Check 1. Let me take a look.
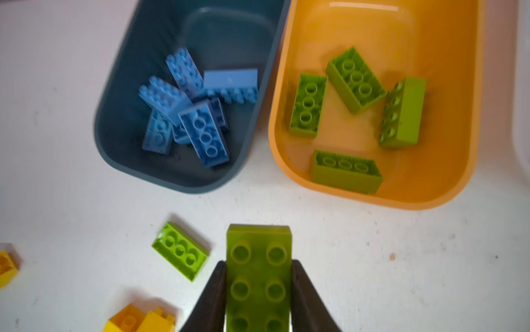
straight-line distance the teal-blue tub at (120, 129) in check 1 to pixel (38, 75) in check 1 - 23.1 cm.
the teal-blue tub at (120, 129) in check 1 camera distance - 21.1 cm.
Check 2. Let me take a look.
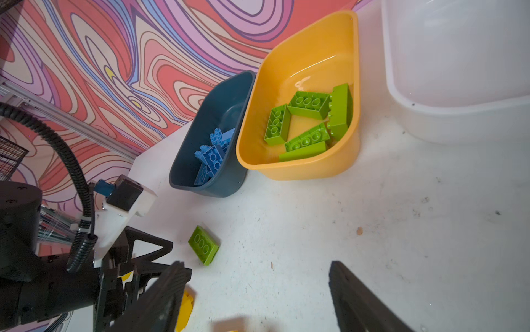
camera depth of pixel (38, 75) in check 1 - 29.4 cm.
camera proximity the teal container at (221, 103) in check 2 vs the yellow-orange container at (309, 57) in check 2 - The yellow-orange container.
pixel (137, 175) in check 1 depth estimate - 17.6 cm.
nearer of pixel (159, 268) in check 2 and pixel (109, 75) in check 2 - Pixel (159, 268) in check 2.
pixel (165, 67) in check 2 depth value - 52.2 cm.
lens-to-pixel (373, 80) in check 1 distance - 20.4 cm.
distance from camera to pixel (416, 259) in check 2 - 15.9 cm.
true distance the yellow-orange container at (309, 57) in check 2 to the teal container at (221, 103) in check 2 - 22.1 cm.
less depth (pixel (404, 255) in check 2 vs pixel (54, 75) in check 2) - Pixel (404, 255) in check 2.
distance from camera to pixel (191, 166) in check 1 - 23.6 cm.
